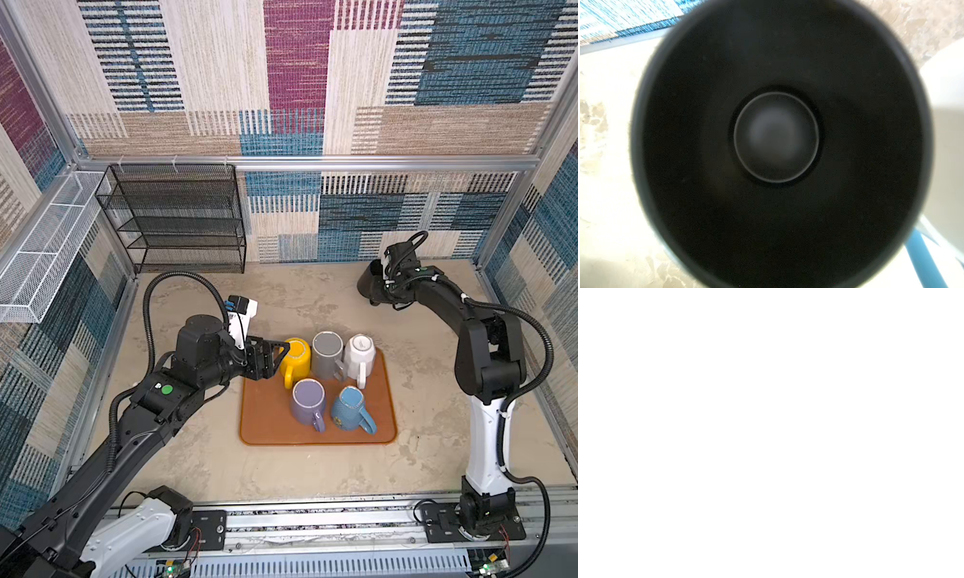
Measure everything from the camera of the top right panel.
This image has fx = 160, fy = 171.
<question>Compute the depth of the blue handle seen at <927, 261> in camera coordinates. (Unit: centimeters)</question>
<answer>10.0 centimeters.</answer>
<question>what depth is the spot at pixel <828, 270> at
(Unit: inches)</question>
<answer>2.6 inches.</answer>
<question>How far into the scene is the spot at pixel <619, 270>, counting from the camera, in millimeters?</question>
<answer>211 millimeters.</answer>
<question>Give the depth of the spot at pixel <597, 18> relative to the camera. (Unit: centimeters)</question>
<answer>24.5 centimeters.</answer>
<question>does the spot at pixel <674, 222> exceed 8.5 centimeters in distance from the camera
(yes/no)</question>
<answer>No.</answer>
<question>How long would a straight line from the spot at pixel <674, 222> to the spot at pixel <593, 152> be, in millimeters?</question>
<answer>283 millimeters.</answer>
